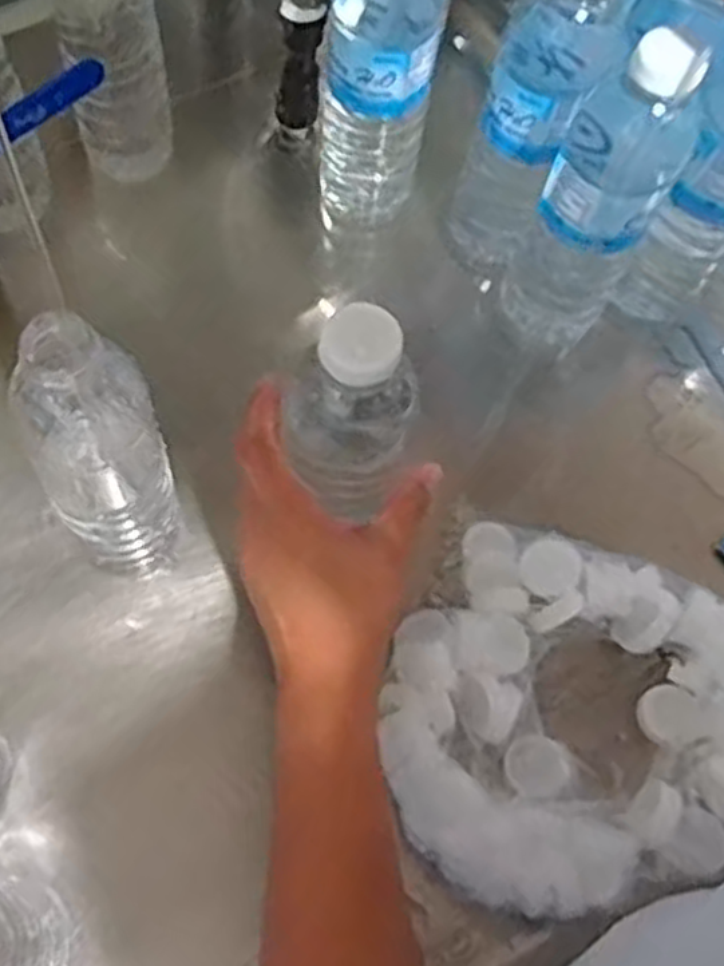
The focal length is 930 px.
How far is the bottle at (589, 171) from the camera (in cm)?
50.1
